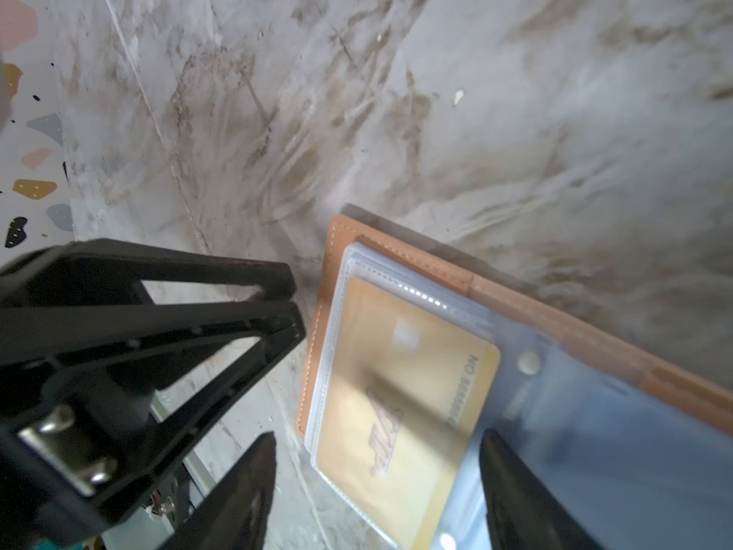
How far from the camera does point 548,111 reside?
75 mm

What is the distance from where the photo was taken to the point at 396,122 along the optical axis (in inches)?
4.05

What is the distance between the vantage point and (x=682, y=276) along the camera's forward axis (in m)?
0.064

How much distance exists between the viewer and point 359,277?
0.110 metres

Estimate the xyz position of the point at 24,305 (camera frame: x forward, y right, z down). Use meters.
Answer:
(0.097, -0.103, 0.008)

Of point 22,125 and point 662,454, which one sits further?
point 22,125

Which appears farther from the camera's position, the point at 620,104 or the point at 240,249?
the point at 240,249

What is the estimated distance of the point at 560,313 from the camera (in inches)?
3.14

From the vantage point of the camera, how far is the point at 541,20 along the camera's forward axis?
0.074m

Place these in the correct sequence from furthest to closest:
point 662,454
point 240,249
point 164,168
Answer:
1. point 164,168
2. point 240,249
3. point 662,454

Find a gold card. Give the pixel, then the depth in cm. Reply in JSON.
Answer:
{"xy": [402, 409], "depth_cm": 10.3}

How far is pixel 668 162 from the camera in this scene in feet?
0.207

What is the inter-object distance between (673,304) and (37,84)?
2.116ft

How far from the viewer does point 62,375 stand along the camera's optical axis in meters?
0.082

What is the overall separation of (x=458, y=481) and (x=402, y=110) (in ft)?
0.370

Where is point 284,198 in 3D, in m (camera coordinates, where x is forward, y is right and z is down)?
(0.145, -0.038, -0.033)

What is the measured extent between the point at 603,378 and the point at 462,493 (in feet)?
0.177

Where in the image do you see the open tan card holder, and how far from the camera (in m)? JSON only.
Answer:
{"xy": [587, 333], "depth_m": 0.076}

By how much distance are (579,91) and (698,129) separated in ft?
0.080
